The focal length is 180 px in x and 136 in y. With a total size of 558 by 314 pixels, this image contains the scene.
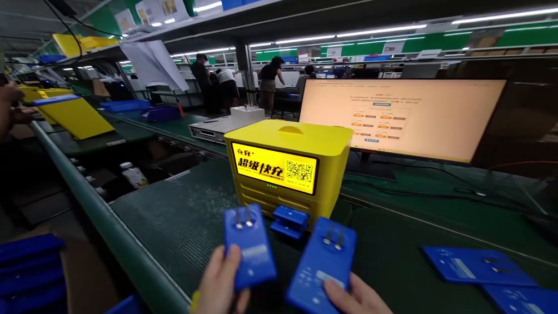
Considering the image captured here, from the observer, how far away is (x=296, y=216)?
1.247 feet

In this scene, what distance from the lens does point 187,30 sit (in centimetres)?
69.7

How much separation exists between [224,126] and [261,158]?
68.3 centimetres

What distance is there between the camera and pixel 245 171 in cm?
39.4

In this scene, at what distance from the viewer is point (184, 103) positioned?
4236 mm

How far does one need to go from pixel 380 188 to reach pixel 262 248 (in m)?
0.42

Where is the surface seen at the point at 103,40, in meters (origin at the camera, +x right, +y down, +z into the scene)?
(-1.312, -1.159, 1.226)

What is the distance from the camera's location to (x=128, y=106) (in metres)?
1.94

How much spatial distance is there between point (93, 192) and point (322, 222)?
2.412 ft

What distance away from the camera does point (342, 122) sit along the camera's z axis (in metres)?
0.61

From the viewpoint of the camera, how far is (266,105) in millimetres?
3726

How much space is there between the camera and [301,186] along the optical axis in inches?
13.27

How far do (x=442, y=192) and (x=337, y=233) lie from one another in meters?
0.45

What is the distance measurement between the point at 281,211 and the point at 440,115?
1.913 feet

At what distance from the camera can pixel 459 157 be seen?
1.740 ft

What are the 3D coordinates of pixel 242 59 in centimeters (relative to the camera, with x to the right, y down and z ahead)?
(-19.6, -69.8, 88.6)

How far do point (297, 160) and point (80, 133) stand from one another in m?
1.48

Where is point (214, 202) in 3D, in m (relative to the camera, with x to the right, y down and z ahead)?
(-0.185, 0.171, 0.540)
